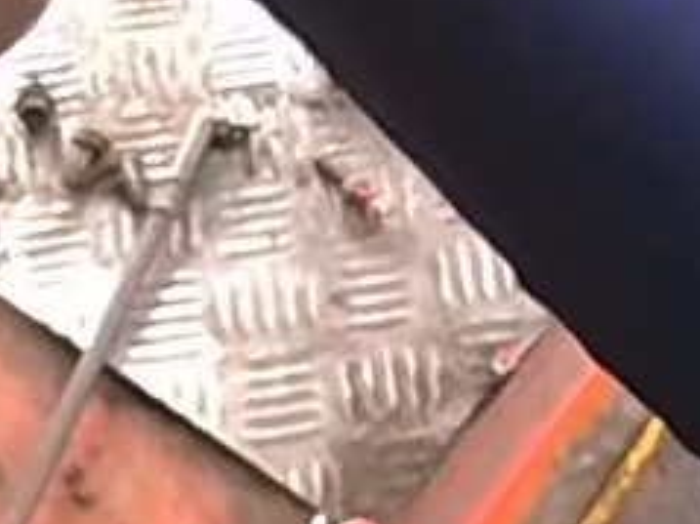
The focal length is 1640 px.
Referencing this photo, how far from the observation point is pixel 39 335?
26.09 inches

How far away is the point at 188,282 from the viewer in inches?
26.23

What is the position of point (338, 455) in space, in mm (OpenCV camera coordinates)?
(-4, 72, 618)

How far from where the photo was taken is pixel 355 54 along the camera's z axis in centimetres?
34.5

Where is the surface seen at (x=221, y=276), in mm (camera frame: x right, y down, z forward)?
(-51, 6, 666)

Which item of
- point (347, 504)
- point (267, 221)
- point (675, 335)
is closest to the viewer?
point (675, 335)

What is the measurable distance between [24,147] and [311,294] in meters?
0.15

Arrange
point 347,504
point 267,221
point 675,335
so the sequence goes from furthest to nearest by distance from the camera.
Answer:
point 267,221 → point 347,504 → point 675,335

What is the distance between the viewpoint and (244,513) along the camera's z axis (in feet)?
2.01

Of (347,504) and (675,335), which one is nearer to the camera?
(675,335)

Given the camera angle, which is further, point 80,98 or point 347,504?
point 80,98

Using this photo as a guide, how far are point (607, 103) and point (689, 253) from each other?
0.109ft

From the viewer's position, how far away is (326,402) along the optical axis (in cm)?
63.1

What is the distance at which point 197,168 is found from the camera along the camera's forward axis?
0.69 meters

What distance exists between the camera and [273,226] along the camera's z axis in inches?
26.59

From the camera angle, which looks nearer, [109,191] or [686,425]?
[686,425]

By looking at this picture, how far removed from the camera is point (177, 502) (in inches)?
24.27

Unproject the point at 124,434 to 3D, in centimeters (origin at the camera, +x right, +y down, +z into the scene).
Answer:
(-8.5, 6.5, 63.5)

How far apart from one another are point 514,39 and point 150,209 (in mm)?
384

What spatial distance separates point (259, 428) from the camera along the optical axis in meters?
0.63

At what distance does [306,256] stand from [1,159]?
14.2cm

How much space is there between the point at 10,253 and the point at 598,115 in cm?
41.5

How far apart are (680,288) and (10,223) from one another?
0.43 meters
